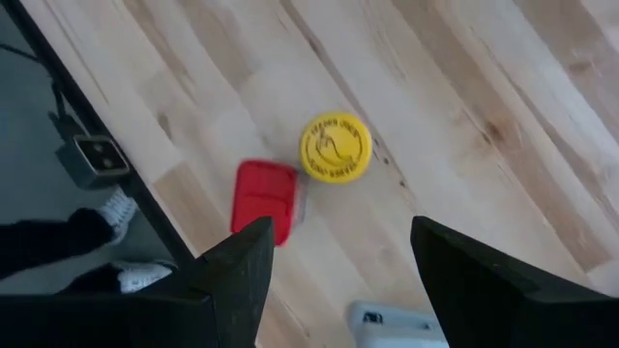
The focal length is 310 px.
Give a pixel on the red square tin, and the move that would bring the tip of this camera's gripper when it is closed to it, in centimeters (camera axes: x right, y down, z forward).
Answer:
[263, 201], offset (-5.1, 0.1, 13.3)

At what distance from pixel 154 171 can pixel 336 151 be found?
23.3cm

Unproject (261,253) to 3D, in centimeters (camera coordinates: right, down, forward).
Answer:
(-1.5, 2.2, 8.7)

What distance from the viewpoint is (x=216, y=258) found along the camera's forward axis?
72mm

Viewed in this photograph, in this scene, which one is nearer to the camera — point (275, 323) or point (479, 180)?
point (479, 180)

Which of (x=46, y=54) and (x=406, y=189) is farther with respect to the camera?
(x=46, y=54)

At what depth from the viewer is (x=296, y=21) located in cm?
31.2

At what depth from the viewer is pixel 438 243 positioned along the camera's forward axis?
8.6cm

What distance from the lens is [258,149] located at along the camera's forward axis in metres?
0.325

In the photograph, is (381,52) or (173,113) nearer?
(381,52)

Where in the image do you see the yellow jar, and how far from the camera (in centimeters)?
(337,146), 20.6 centimeters

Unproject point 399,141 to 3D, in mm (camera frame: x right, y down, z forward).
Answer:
(82, -34, 307)

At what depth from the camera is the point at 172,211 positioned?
0.340 meters

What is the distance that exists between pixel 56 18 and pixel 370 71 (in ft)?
1.151

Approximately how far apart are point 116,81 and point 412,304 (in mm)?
394

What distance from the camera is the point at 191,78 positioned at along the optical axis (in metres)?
0.329

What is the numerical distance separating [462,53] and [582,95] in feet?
0.376

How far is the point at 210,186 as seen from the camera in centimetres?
33.3

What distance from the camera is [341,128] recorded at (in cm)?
20.6
